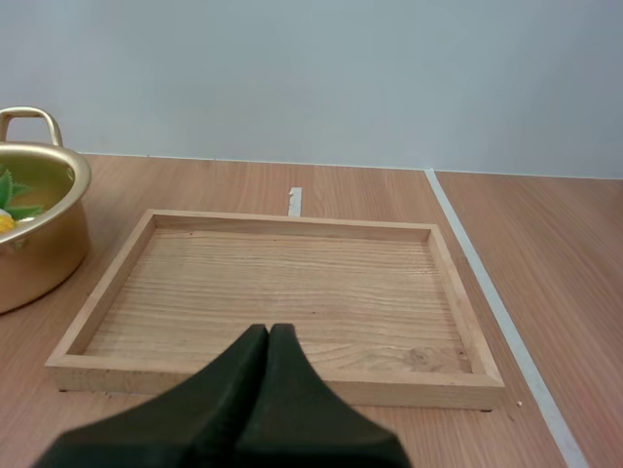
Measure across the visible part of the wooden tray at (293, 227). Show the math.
Real size ≈ 26.1 cm
Opposite edges: (88, 298), (477, 318)
Size in the image = √((477 - 88)² + (318 - 298)²) = 390 px
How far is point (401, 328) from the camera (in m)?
0.26
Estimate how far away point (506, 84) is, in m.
0.41
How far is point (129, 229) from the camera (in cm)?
34.9
